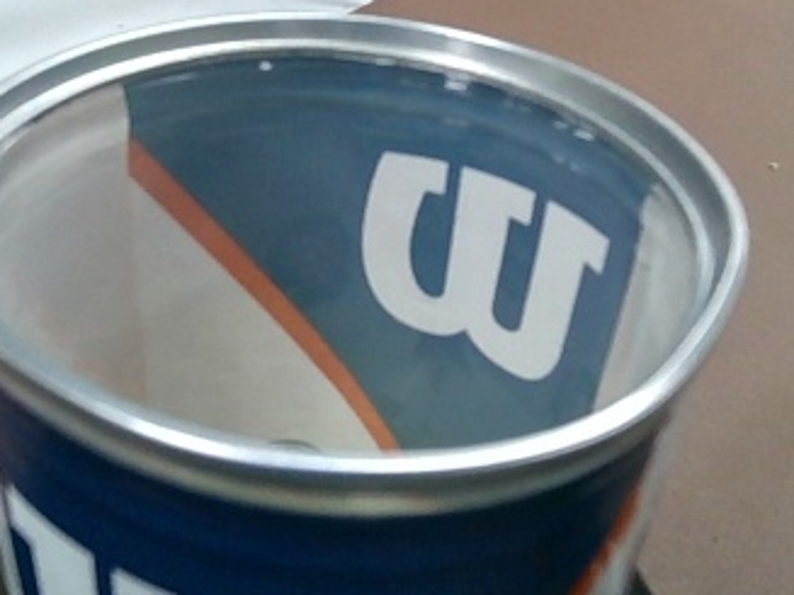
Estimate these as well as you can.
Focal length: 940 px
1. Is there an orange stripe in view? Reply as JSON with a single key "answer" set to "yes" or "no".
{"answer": "yes"}
2. How far are the fingers' ends from the can located at (312, 593)? Roughly is fine.
The straight-line distance between the gripper tips and the can located at (312, 593) is 8 cm.
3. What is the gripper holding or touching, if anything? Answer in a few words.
Nothing visible; no gripper clearly in view
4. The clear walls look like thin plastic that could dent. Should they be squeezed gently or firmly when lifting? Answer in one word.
Gently
